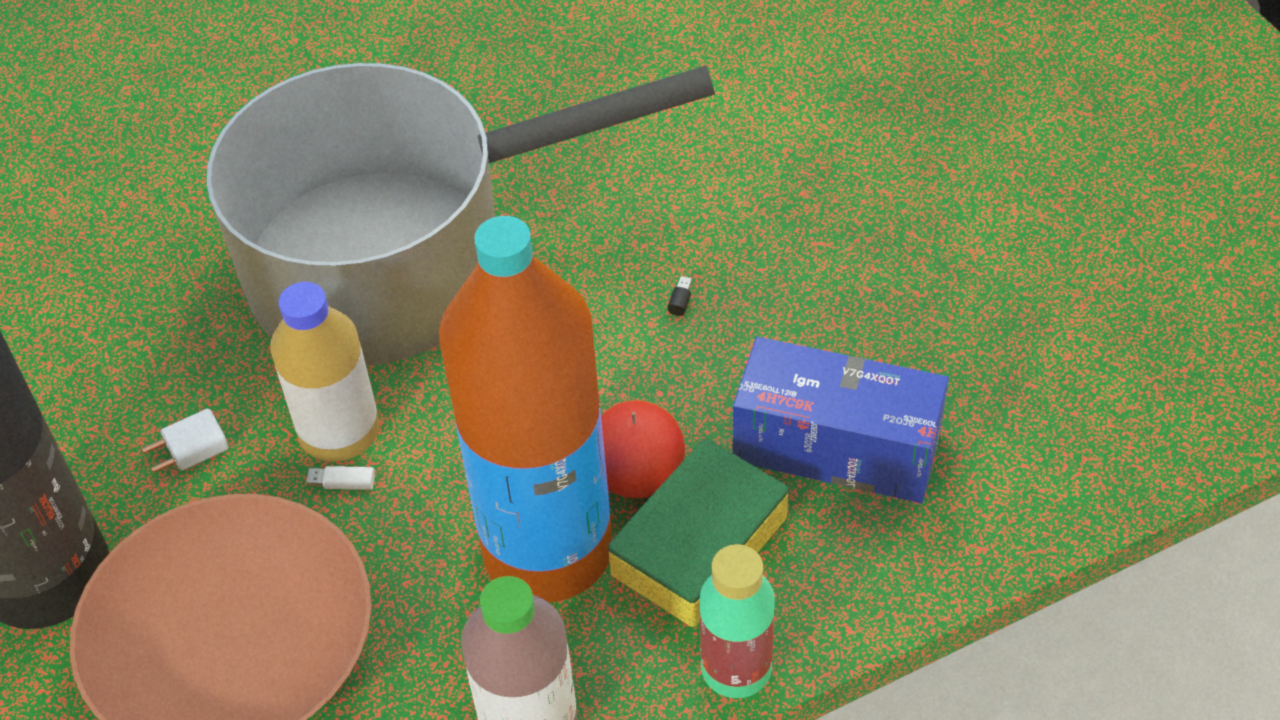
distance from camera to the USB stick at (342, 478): 1.25 m
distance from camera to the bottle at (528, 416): 1.04 m
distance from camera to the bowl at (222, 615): 1.20 m
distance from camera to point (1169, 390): 1.29 m
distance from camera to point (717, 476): 1.21 m
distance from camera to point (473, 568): 1.22 m
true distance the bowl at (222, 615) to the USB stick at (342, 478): 0.12 m
